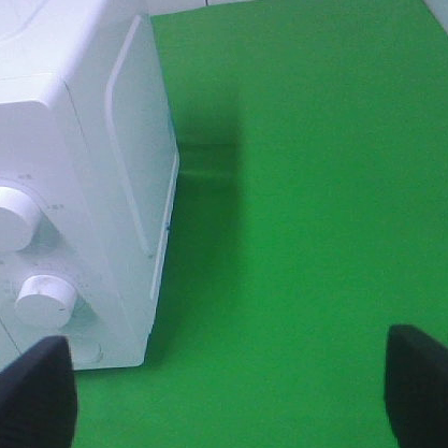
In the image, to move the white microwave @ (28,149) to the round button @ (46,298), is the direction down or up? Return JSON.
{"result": "down"}

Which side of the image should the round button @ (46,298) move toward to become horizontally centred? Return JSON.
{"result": "right"}

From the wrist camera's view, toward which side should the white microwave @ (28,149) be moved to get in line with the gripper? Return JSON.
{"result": "right"}

